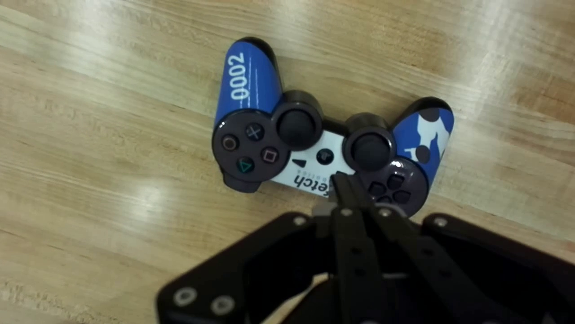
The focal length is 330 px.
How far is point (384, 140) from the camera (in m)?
0.191
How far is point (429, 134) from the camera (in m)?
0.203
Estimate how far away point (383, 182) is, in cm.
20.1
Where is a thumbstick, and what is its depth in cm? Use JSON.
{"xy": [370, 149], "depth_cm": 19.0}
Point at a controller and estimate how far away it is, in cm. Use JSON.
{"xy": [282, 144], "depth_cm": 19.7}
